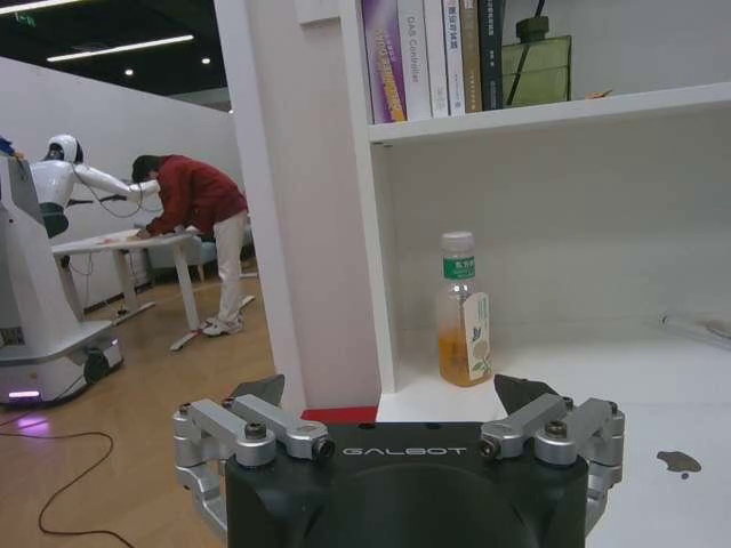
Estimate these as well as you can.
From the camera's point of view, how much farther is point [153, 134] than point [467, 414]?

15.2 ft

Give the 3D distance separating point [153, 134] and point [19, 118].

5.5 ft

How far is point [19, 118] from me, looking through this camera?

11.8 ft

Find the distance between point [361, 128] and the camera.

1.7 ft

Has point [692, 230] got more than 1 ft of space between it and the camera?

yes

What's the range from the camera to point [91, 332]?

8.5 ft

